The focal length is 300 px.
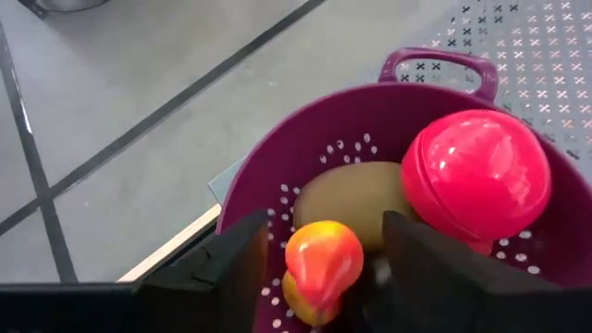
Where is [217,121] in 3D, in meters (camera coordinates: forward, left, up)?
(1.507, 0.407, 0.240)

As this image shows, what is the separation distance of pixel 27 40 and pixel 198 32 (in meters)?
1.43

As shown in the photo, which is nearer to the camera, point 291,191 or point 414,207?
point 414,207

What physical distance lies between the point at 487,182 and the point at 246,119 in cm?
142.5

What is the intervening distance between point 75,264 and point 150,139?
672 millimetres

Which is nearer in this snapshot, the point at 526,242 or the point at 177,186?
the point at 526,242

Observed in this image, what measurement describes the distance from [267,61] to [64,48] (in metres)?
1.55

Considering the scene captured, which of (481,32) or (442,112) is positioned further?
(481,32)

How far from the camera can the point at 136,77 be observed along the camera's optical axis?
1.78 m

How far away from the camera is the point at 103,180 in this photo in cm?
151.2

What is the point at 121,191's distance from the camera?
4.787 feet

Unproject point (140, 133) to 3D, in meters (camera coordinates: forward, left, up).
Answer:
(1.590, 0.846, 0.190)

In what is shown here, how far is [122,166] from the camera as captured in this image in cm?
152.2

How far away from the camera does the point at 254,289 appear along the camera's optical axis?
8.7 cm

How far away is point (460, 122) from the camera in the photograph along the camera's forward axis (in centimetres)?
11.5

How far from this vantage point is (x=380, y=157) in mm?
167

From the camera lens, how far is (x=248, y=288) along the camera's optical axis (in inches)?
3.17

